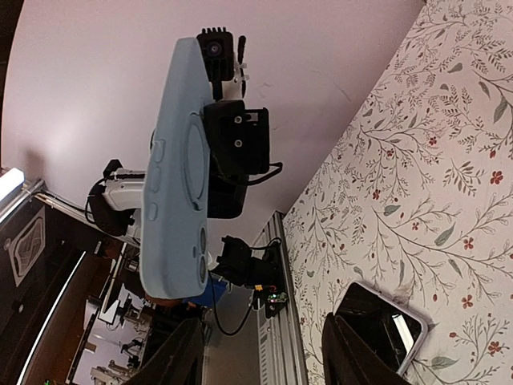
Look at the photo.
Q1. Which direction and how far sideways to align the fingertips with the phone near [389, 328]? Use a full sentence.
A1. The left/right gap between the gripper fingers and the phone near [389, 328] measures 15.1 cm right.

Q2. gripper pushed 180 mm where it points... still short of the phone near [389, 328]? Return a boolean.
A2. false

